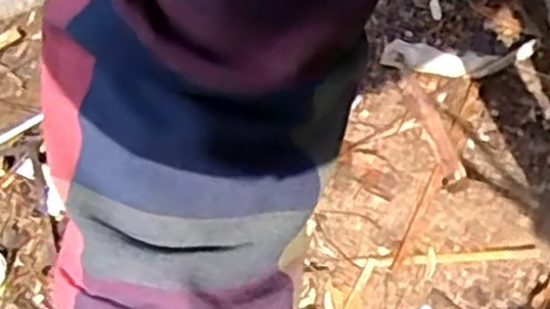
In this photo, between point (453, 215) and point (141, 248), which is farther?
point (453, 215)

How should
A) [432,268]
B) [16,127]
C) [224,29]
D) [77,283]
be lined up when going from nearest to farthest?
[224,29]
[77,283]
[432,268]
[16,127]

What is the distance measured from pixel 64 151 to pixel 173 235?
0.176 ft

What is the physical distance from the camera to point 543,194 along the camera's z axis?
1.724 ft

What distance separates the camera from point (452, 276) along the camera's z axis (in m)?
0.503

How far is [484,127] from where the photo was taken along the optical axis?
553mm

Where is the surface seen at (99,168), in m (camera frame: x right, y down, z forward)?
(-0.067, 0.005, 0.296)

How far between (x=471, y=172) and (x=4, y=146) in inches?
13.89

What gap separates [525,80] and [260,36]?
35.8 cm

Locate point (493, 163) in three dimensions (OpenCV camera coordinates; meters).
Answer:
(0.147, 0.006, 0.538)

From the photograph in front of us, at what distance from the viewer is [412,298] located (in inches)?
19.81

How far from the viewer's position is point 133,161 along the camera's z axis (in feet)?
0.952

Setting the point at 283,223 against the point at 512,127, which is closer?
the point at 283,223

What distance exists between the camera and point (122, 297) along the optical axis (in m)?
0.290

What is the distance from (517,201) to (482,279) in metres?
0.062

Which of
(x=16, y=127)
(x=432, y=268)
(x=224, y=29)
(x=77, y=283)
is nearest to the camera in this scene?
(x=224, y=29)

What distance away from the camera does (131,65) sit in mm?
282

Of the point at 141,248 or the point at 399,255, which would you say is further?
the point at 399,255

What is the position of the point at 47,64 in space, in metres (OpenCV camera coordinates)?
(-0.089, -0.035, 0.303)

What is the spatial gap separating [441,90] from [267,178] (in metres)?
0.301

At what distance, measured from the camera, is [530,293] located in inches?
19.39

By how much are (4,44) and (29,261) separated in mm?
180

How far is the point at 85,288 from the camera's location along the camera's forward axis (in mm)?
298
